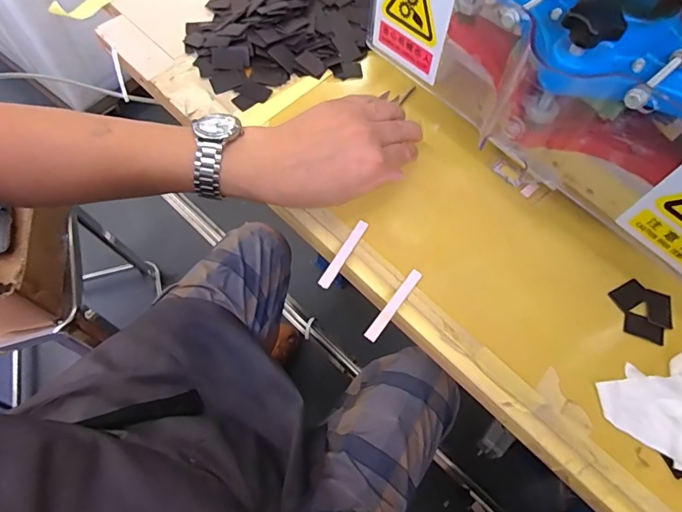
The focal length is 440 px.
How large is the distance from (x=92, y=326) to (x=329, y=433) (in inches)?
17.70

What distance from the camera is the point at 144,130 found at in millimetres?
361

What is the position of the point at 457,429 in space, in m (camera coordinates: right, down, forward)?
(0.302, 0.450, 1.153)

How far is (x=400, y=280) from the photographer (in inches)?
16.27

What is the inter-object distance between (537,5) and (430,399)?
0.48m

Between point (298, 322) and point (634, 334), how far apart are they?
930 mm

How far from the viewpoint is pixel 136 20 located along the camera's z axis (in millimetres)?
566

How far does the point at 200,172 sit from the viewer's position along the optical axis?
0.36 m

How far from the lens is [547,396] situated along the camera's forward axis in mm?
369

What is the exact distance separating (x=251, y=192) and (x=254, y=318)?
1.120ft

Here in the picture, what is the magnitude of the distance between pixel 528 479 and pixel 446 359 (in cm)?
85.4

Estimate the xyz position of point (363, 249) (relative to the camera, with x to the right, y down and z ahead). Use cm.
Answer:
(2.2, -0.6, 42.5)

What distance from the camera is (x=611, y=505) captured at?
34.5 cm

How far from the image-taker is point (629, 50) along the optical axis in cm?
31.0

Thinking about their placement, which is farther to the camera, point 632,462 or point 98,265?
point 98,265

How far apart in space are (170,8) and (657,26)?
1.758ft

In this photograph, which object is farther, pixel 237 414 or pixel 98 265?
pixel 98 265

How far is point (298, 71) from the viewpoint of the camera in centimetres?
53.1

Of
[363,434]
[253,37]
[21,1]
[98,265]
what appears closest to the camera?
[253,37]

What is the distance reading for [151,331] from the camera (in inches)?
23.01

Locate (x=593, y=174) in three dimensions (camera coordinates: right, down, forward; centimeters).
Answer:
(22.4, -7.2, 39.4)

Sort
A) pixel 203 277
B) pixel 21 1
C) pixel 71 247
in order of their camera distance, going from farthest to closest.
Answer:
pixel 21 1
pixel 71 247
pixel 203 277
